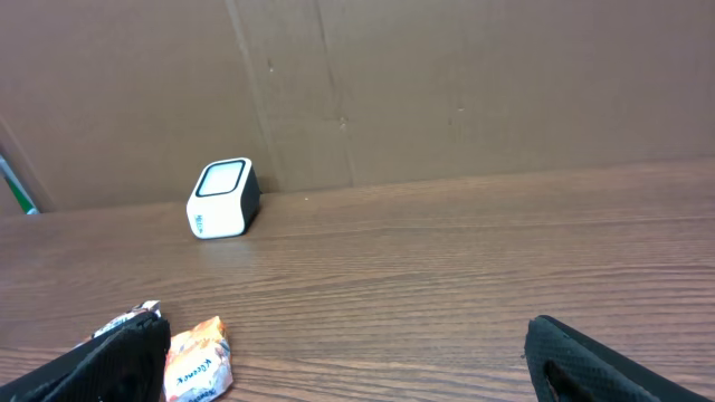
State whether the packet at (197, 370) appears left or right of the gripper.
left
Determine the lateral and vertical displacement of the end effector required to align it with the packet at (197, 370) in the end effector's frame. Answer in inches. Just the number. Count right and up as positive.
(-5.1, -7.1)
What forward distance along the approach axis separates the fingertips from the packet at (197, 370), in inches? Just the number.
5.4
